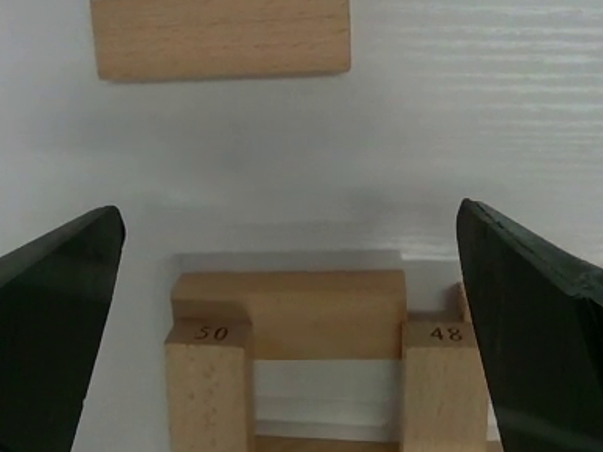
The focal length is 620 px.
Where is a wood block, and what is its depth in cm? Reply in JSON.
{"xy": [236, 33], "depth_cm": 17.4}
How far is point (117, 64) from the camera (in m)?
0.18
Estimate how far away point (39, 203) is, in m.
0.21
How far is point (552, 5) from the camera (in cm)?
17.8
